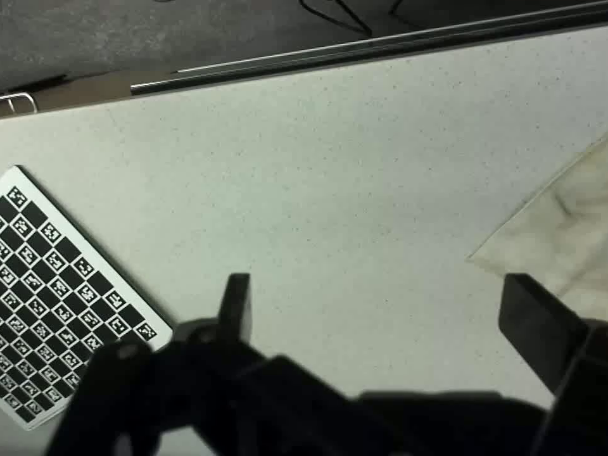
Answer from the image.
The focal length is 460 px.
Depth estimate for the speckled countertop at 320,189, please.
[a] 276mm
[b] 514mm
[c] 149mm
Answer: [b] 514mm
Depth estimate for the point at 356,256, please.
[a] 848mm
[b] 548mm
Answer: [b] 548mm
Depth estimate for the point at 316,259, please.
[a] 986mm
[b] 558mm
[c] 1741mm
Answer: [b] 558mm
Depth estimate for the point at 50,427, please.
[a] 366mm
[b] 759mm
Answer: [b] 759mm
